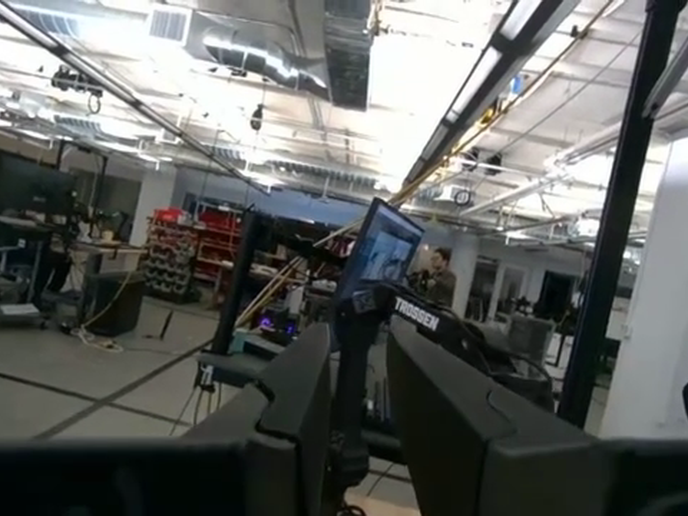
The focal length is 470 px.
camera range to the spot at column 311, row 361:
0.08 metres
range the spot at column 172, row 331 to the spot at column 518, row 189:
4.13 metres
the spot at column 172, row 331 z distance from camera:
5.04 metres
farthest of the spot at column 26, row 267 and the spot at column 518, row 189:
The spot at column 518, row 189
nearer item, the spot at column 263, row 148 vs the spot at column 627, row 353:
The spot at column 627, row 353
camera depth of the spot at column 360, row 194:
5.56 metres
